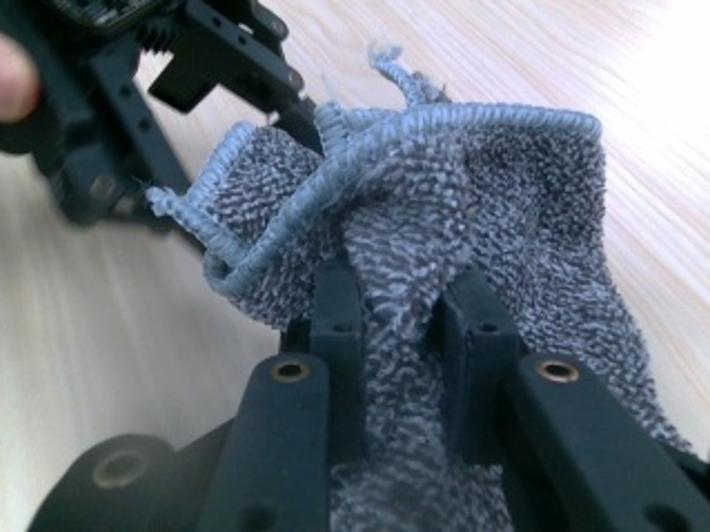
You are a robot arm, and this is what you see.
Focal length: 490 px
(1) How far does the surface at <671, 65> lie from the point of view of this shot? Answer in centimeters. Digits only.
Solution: 28.1
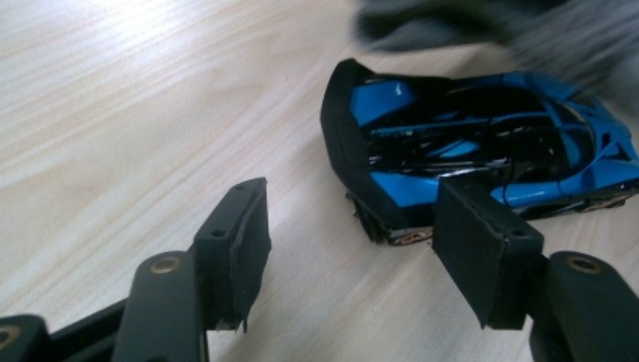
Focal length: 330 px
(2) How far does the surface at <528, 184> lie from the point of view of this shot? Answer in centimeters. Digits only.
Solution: 11.8
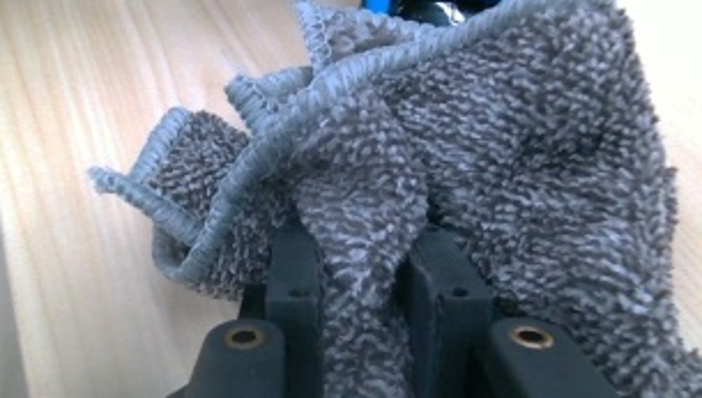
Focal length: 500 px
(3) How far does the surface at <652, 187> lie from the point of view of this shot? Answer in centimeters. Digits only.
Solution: 8.8
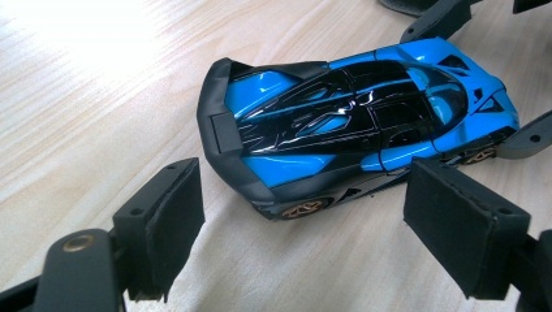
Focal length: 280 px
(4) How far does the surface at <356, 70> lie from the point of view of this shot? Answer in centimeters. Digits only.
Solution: 12.5
